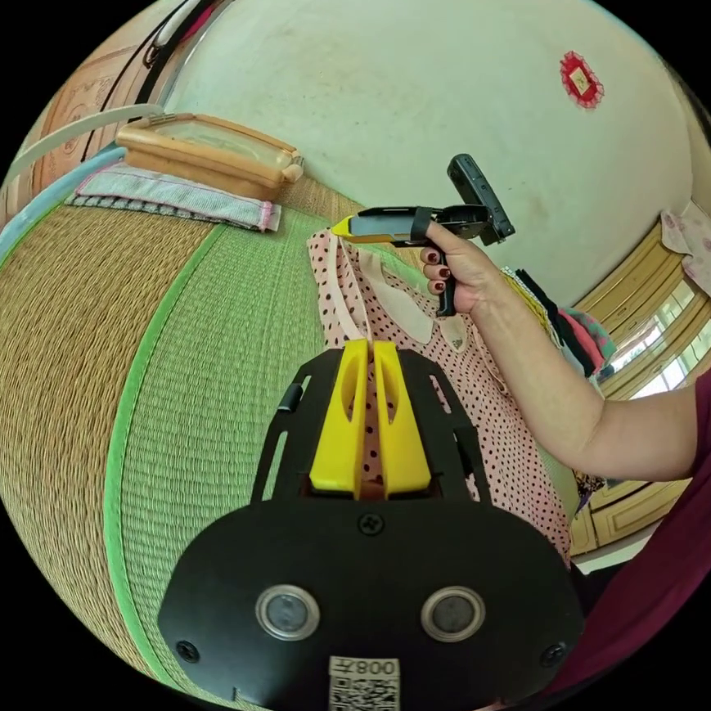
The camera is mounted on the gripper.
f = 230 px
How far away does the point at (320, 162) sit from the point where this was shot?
That's 31.5 inches.
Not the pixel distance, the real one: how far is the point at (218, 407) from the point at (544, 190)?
Straight line: 73.4 inches.
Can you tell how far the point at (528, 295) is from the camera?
Roughly 41.9 inches from the viewpoint.
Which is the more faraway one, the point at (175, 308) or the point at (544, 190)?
That's the point at (544, 190).
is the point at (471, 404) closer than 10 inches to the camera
no
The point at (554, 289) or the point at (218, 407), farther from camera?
That would be the point at (554, 289).
